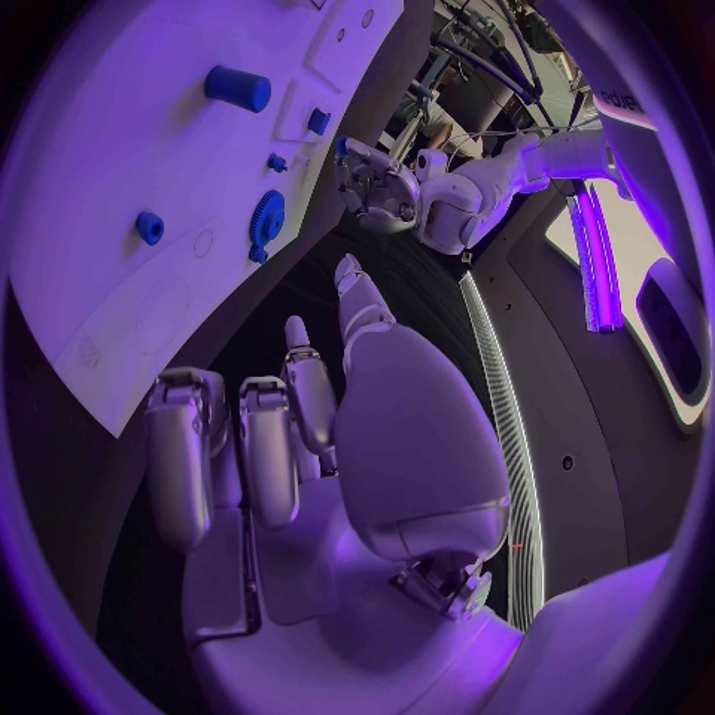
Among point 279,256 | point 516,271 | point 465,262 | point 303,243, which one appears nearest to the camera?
point 279,256

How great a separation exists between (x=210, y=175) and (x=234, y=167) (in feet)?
0.09

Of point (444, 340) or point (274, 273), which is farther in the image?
point (444, 340)

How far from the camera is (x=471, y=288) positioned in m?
2.18

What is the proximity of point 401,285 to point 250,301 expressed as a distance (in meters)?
1.17

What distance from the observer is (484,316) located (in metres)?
1.87

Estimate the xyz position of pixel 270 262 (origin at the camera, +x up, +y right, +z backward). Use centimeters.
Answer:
(13.6, -14.8, -33.3)

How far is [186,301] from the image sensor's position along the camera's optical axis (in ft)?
0.52

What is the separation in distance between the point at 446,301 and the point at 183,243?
1930mm

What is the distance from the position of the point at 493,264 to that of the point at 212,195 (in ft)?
9.32

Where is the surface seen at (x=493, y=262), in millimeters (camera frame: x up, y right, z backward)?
(953, 1804, -2070)

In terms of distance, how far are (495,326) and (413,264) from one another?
1053 mm

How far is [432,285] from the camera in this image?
169.0 centimetres

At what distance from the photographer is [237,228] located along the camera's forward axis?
182 millimetres

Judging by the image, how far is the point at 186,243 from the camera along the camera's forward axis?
0.403 feet

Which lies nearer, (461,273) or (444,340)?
(444,340)

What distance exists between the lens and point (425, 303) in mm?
1435

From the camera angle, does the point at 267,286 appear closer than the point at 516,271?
Yes

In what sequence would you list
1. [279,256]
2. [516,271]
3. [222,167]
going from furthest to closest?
[516,271]
[279,256]
[222,167]

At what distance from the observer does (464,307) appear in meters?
2.03

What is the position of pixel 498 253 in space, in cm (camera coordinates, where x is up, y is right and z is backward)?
(105.4, 187.8, -204.2)

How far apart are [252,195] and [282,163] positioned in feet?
0.14

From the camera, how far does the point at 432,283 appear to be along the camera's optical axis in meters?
1.72
